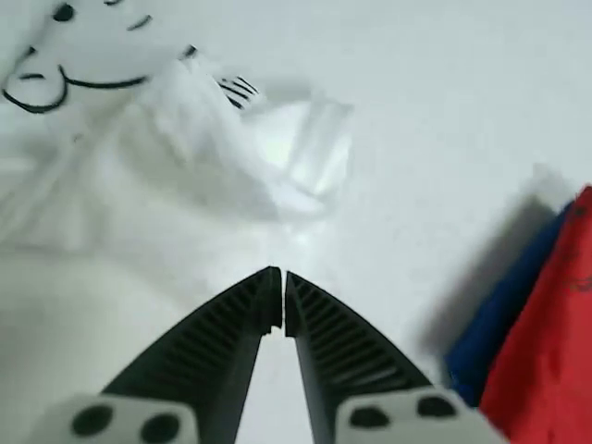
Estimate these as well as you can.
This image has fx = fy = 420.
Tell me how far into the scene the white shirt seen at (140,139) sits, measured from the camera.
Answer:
22.0 centimetres
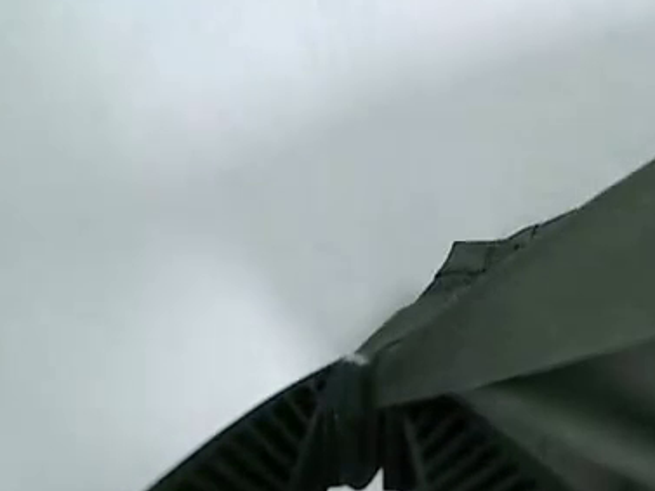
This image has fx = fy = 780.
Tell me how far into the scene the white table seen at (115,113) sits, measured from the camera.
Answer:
23.4 centimetres
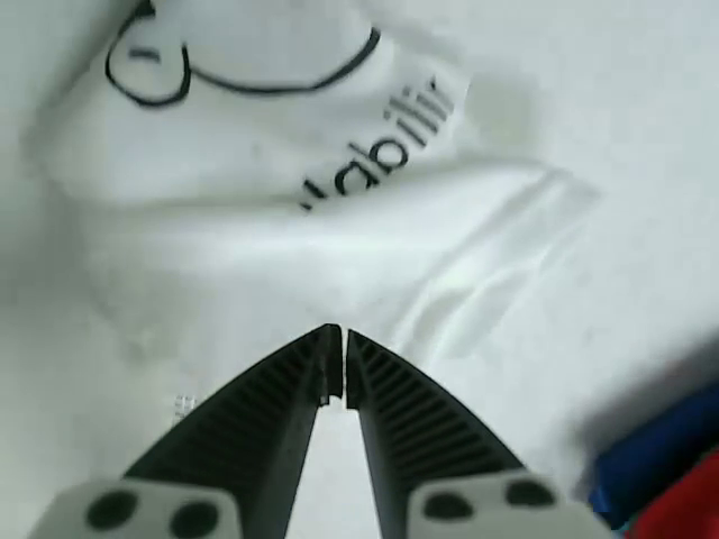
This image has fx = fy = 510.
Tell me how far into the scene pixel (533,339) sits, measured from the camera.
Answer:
22.1 centimetres
